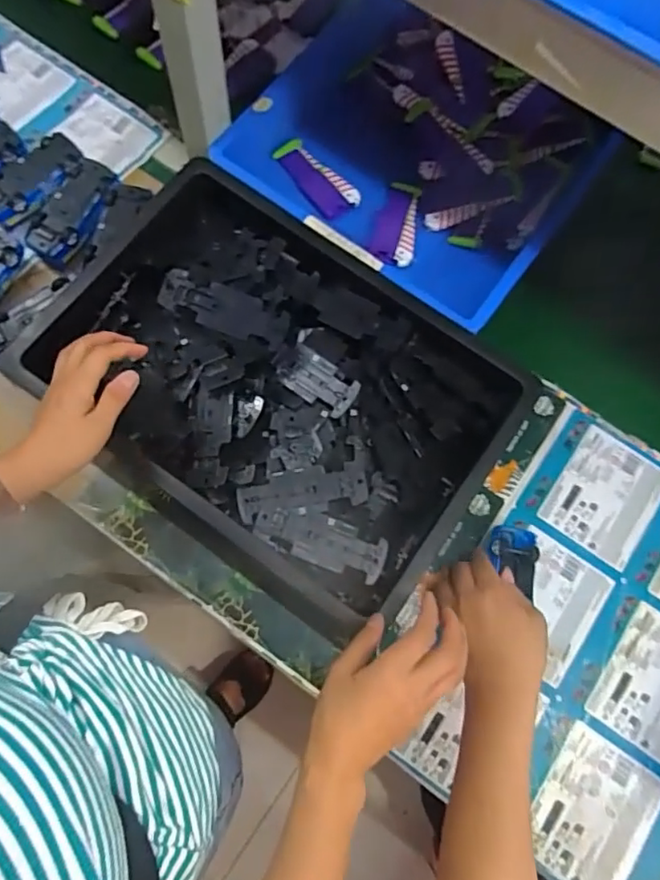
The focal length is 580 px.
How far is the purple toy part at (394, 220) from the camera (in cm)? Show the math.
Opposite edges: (408, 185), (386, 264)
Physical span ~ 10.2 cm
Span in pixels = sqrt((408 - 386)**2 + (264 - 185)**2) = 82 px
Depth = focal length * physical span / span in pixels = 580 * 10.2 / 82 = 72.1 cm
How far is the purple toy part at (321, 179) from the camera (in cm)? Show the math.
Opposite edges: (280, 145), (347, 212)
Physical span ~ 12.0 cm
Span in pixels = sqrt((347 - 280)**2 + (212 - 145)**2) = 95 px
Depth = focal length * physical span / span in pixels = 580 * 12.0 / 95 = 73.3 cm
